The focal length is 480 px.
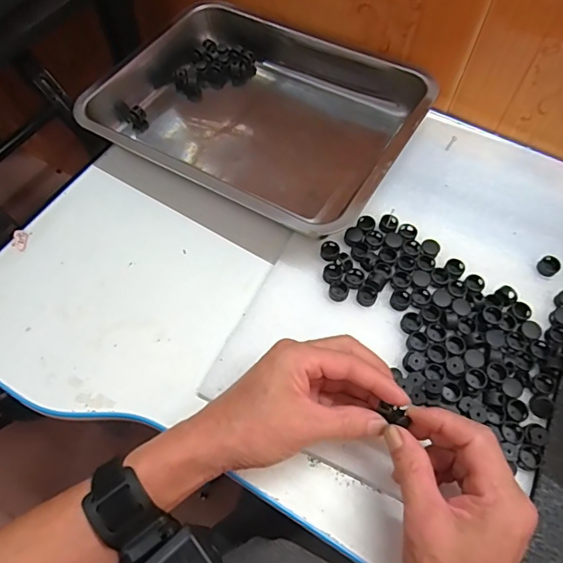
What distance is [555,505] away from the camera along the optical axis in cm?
33.9

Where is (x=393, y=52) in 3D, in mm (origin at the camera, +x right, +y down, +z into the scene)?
(122, -248, 524)

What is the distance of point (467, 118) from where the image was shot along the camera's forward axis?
53.9 centimetres

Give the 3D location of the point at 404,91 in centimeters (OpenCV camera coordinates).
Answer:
(13.2, -20.4, 51.9)

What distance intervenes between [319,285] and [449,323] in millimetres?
113

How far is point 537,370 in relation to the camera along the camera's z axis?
1.270 ft

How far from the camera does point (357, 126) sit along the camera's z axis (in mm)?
524

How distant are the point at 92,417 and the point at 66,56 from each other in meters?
0.633

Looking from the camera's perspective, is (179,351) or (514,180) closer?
(179,351)

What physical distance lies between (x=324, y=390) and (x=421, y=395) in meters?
0.077

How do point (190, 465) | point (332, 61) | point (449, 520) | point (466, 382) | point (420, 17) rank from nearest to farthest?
point (449, 520) < point (190, 465) < point (466, 382) < point (420, 17) < point (332, 61)

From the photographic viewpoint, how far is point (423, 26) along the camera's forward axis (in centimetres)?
48.7

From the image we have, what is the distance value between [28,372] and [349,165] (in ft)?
1.160

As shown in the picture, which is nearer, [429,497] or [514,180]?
[429,497]

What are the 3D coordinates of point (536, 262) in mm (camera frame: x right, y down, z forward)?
(233, -17, 444)

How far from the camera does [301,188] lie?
1.570ft

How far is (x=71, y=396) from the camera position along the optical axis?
0.387 m

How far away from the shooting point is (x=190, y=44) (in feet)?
1.896

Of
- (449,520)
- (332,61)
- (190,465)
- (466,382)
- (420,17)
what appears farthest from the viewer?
(332,61)

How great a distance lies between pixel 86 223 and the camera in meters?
0.469

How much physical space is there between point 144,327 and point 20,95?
45.75 inches

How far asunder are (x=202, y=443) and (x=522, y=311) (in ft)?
0.943

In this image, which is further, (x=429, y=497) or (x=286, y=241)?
(x=286, y=241)
